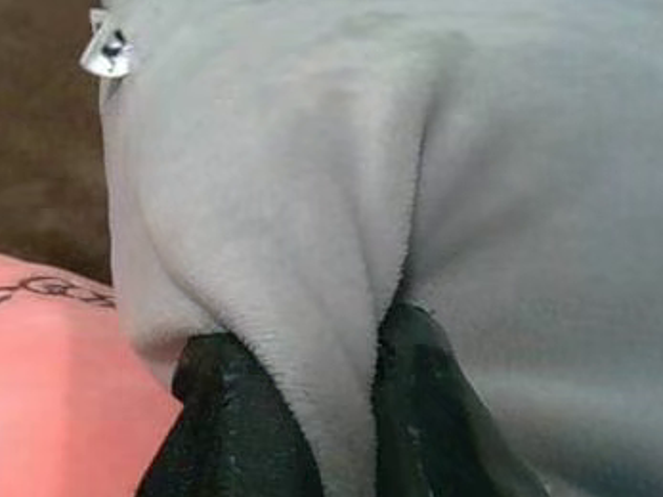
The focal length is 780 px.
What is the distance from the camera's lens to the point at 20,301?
0.278 metres

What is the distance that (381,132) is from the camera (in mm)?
99

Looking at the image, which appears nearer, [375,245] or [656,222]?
[375,245]

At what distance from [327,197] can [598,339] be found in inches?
1.76

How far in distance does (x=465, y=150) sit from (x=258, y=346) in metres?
0.048

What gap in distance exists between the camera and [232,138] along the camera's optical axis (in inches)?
3.84

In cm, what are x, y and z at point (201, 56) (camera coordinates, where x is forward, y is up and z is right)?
(13.3, 3.3, -2.2)

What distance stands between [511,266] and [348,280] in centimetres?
3.4

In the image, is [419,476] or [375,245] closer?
[419,476]

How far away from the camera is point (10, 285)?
0.953 feet

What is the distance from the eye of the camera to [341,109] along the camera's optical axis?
10.0 cm

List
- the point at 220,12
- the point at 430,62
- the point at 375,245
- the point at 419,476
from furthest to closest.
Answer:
the point at 220,12, the point at 430,62, the point at 375,245, the point at 419,476

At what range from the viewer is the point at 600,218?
11.3 centimetres

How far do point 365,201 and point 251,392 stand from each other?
3.1cm

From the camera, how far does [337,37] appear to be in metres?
0.118

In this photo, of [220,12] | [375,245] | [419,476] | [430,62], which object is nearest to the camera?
[419,476]

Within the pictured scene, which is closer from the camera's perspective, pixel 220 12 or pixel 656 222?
pixel 656 222

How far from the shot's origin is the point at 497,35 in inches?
4.86

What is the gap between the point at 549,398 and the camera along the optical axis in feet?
0.342

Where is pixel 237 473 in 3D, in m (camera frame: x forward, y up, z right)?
(0.063, -0.018, -0.008)

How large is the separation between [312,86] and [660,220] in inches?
2.08

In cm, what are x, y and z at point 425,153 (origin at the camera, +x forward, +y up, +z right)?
(10.4, 1.2, 1.2)

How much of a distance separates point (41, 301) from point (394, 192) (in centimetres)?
21.9
